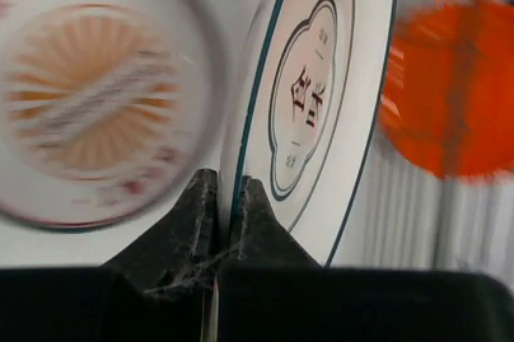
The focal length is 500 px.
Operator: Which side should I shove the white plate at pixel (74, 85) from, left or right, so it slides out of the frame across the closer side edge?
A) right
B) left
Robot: A
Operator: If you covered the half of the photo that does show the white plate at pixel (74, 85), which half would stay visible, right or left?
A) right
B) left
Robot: A
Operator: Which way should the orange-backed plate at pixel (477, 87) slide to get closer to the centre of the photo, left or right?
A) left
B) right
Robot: A
